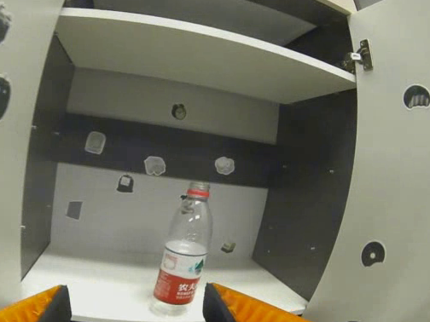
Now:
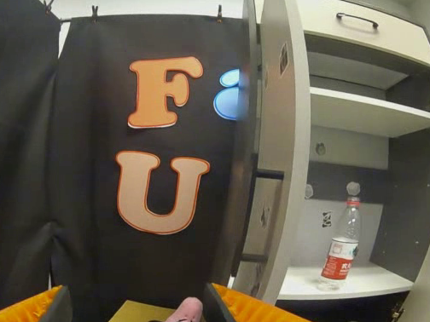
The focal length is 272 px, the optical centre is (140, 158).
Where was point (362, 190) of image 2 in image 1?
[236, 168]
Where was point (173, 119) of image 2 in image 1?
hidden
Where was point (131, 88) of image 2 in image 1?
out of view
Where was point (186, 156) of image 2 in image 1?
hidden
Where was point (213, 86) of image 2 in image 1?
hidden
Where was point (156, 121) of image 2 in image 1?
out of view
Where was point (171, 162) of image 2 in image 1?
out of view
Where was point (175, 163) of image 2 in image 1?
hidden
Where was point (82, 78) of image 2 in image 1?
out of view
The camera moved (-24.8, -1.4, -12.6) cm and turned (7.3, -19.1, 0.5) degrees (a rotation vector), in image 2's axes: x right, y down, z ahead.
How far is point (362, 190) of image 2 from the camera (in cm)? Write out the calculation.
Same point in image 1: (236, 168)
Lens distortion: too large to triangulate
Depth ≈ 59.9 cm
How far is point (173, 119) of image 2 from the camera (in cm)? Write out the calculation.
Same point in image 1: hidden, so can't triangulate
Depth ≈ 90.3 cm
